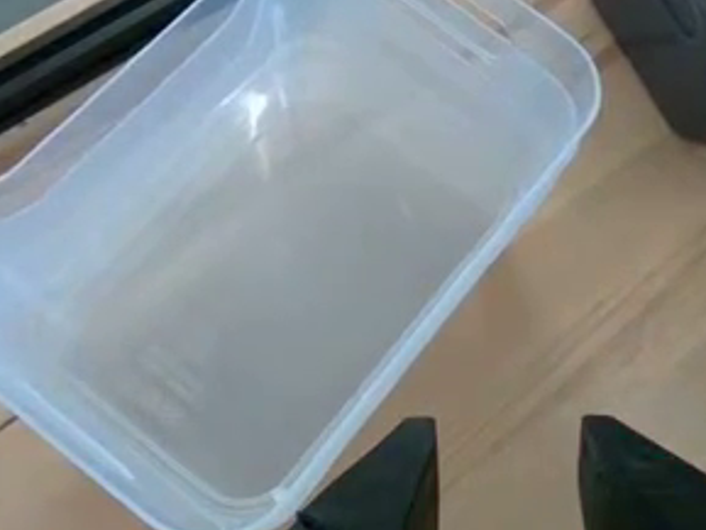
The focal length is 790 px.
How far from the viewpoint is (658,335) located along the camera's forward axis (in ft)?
1.162

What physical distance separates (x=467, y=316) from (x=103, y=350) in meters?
0.159

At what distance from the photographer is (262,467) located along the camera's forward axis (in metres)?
0.335

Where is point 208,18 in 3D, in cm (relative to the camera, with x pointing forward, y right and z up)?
(38.9, -6.6, 11.5)

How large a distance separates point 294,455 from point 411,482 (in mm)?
263

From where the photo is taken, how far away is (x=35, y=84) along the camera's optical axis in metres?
0.379

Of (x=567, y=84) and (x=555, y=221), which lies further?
(x=555, y=221)

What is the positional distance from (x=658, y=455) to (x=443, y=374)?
0.262 m

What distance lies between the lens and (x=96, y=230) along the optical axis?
1.207ft

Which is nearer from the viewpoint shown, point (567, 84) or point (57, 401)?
point (567, 84)

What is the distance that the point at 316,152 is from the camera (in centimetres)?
38.2

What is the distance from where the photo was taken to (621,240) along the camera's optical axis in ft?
1.213

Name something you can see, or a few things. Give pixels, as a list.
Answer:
- clear basket (245, 216)

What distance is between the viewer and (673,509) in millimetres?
72

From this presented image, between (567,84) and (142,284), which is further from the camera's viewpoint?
(142,284)

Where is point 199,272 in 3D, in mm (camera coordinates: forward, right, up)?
(362, -67, -4)

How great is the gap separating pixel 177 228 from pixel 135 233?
18mm

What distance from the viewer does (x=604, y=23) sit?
0.407 m
